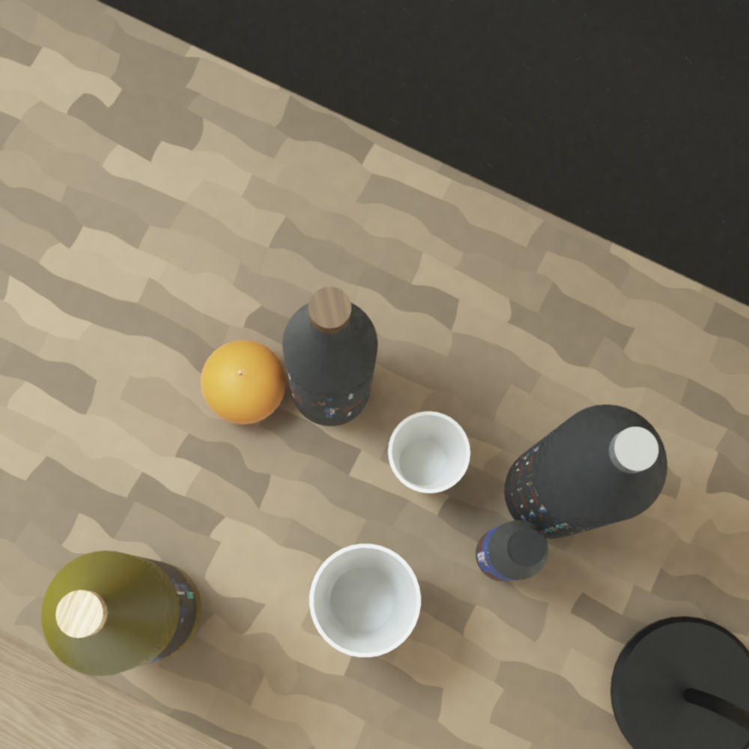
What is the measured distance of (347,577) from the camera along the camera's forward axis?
1.050 metres

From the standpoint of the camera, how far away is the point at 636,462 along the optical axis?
2.526 feet

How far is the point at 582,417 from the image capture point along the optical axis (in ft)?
2.769

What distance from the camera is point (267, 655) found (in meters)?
1.038

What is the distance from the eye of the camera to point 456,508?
1.070 metres

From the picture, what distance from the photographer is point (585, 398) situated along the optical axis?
109.5cm

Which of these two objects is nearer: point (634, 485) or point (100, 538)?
point (634, 485)

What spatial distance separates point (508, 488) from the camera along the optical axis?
1.046 meters

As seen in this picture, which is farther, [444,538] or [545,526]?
[444,538]

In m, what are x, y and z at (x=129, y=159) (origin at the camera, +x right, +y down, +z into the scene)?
(-0.242, -0.213, 1.126)

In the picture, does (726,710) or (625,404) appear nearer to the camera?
(726,710)

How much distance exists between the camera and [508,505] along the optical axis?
1.061 metres

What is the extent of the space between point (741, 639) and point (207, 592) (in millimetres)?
496

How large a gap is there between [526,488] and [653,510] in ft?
0.610

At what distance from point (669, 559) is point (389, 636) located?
0.284m

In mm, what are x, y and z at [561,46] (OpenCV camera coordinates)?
(201, -353, 1227)

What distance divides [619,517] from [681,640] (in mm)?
262
